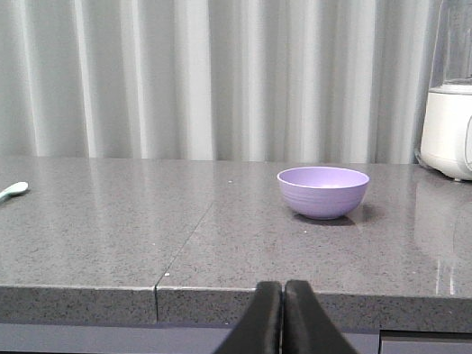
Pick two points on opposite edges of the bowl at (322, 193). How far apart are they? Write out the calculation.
Physical size ≈ 11.6 cm
Edge pixels: (281, 193), (364, 193)
Size in the image = 364 − 281 = 83 px
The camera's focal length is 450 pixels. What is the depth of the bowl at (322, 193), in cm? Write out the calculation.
Depth = focal length × physical size ÷ size in the image = 450 × 11.6 ÷ 83 = 62.9 cm
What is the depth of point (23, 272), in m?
0.478
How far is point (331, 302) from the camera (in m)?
0.444
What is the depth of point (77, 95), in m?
1.077
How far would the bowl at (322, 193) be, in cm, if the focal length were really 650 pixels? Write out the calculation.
Depth = focal length × physical size ÷ size in the image = 650 × 11.6 ÷ 83 = 90.8 cm
